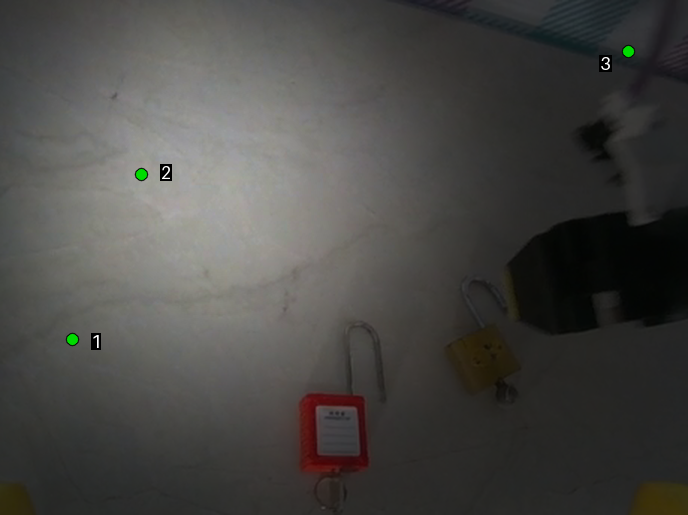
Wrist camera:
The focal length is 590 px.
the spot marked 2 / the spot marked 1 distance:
130 mm
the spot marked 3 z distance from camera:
714 mm
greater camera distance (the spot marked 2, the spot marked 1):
the spot marked 2
